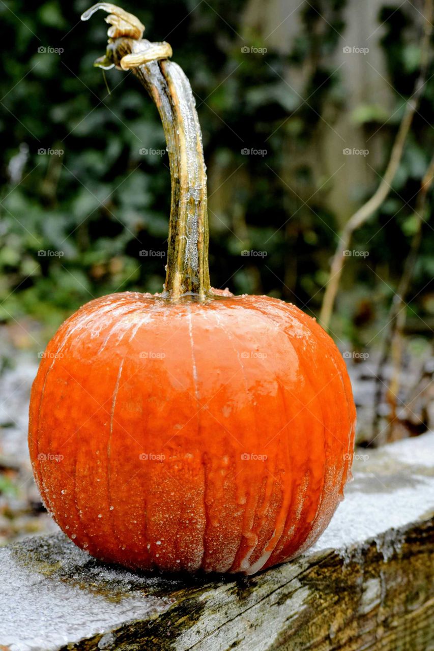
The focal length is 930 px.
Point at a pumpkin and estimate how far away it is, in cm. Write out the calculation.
Pixel: (189, 394)
Opposite edges: (130, 15), (208, 569)
Size in pixels = √((208 - 130)² + (569 - 15)²) = 559 px
Real size ≈ 31.0 cm
Distance from the camera = focal length · real size / size in pixels = 930 · 31.0 / 559 = 51.6 cm
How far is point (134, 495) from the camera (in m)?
0.502
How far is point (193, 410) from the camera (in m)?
0.498
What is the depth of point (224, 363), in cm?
50.7
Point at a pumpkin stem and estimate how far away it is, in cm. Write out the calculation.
Pixel: (178, 146)
Opposite edges: (134, 16), (206, 294)
Size in pixels = √((206 - 134)² + (294 - 16)²) = 287 px
Real size ≈ 17.0 cm
Distance from the camera = focal length · real size / size in pixels = 930 · 17.0 / 287 = 55.1 cm
